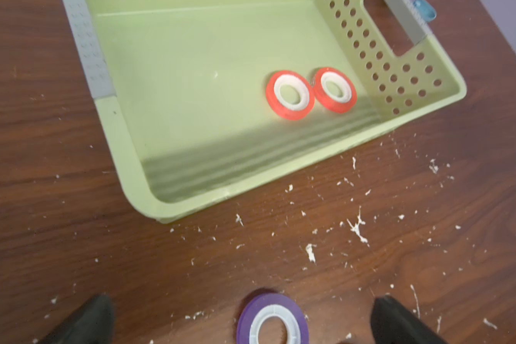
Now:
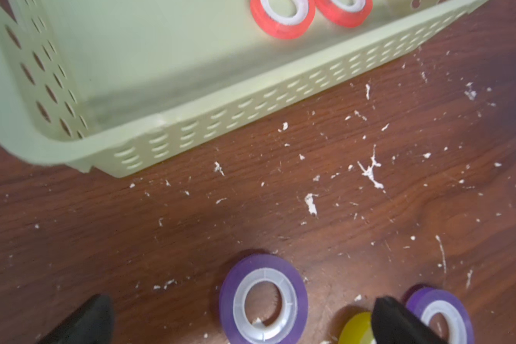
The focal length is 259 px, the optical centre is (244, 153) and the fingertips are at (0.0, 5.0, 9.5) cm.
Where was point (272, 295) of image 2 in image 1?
[279, 329]
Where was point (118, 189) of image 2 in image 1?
[161, 232]
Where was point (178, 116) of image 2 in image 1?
[237, 189]
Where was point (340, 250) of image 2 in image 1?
[334, 293]
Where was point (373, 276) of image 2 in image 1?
[360, 317]
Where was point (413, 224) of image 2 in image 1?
[392, 274]
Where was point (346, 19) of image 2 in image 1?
[337, 107]
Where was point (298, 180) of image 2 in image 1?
[300, 232]
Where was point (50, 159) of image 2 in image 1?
[160, 215]
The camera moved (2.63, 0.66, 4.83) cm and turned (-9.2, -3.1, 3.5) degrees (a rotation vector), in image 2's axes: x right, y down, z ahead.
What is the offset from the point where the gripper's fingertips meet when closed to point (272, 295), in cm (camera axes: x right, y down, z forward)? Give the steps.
Same point in image 1: (279, 329)
Lens distortion: small
With the camera's turn undone = (279, 329) rotated by (9.2, 3.1, -3.5) degrees = (298, 272)
Parallax in x = 298 - 272 = 26 px
Pixels from centre = 298 - 244 = 54 px
Depth = (focal length * move right - pixels from centre * move ahead) / parallax = (259 * 2.63 - 54 * 4.83) / 26 = (681.17 - 260.82) / 26 = 420.35 / 26 = 16.2 cm
Right of the camera: about 1.7 cm
Down from the camera: about 8.2 cm
From the fingertips = (right, down, depth) - fingertips = (1.7, 8.2, 16.2) - (0.0, 5.0, 9.5) = (1.7, 3.2, 6.7) cm
Would the fingertips close on that exact spot? no
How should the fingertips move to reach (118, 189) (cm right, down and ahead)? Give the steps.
Same point in image 1: (161, 232)
Lens distortion: small
With the camera's turn undone = (161, 232) rotated by (9.2, 3.1, -3.5) degrees = (182, 192)
Parallax in x = 182 - 118 = 64 px
Pixels from centre = 182 - 244 = -62 px
Depth = (focal length * move right - pixels from centre * move ahead) / parallax = (259 * 2.63 - (-62) * 4.83) / 64 = (681.17 - (-299.46)) / 64 = 980.63 / 64 = 15.3 cm
Right of the camera = (x - centre x) * depth / focal length = (118 - 244) * 15.3 / 259 = -7.4 cm
Down from the camera = (y - centre y) * depth / focal length = (189 - 153) * 15.3 / 259 = 2.1 cm
From the fingertips = (right, down, depth) - fingertips = (-7.4, 2.1, 15.3) - (0.0, 5.0, 9.5) = (-7.4, -2.9, 5.8) cm
Would the fingertips close on that exact spot? no
